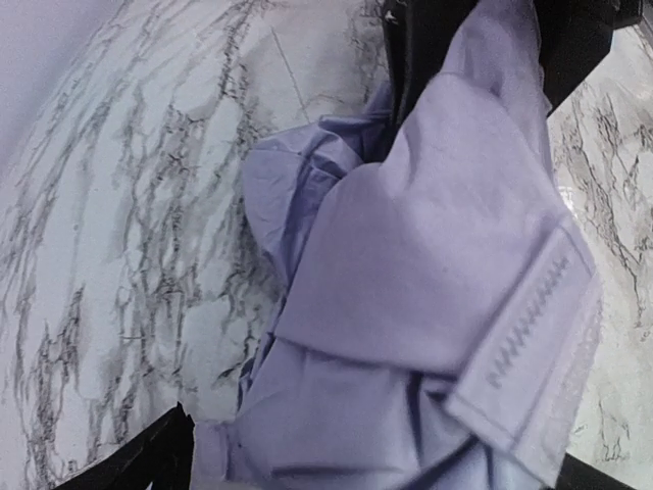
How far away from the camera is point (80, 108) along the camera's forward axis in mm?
298

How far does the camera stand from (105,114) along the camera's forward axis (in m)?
0.267

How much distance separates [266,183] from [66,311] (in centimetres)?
19.4

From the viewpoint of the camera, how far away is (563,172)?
0.136 m

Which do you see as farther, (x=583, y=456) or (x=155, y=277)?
(x=155, y=277)

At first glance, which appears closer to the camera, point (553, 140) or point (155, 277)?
point (553, 140)

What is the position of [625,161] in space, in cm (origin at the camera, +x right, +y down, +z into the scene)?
(14.9, -4.6, 12.7)

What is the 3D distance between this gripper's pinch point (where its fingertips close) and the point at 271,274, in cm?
8.3

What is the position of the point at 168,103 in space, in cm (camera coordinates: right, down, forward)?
(-13.0, -11.7, 23.4)

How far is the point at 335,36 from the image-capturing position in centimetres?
20.8

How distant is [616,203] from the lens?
0.123 meters

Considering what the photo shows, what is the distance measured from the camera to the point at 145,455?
66mm

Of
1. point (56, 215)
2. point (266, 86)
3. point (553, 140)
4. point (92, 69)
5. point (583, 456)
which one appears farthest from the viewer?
point (92, 69)

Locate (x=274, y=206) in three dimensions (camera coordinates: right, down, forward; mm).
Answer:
(-20, -16, 118)

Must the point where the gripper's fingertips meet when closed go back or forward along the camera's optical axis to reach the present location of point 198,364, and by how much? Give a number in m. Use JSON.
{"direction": "forward", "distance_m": 0.059}

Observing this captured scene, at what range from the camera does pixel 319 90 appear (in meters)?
0.191

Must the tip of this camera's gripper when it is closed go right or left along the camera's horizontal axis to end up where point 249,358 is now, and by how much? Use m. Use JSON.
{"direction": "left", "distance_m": 0.039}

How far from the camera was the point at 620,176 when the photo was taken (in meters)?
0.126

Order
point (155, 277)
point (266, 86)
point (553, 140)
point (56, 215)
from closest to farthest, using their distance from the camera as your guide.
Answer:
point (553, 140)
point (155, 277)
point (266, 86)
point (56, 215)

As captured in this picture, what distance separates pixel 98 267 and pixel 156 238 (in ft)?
0.187

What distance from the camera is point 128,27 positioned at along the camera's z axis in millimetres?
353

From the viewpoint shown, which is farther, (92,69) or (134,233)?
(92,69)

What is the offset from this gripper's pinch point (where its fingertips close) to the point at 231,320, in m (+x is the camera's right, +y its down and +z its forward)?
(-0.049, -0.021, 0.063)

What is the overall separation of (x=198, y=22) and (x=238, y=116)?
182mm

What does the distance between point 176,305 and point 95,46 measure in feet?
1.603

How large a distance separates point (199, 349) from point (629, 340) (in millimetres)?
196

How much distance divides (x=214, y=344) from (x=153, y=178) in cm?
12.5
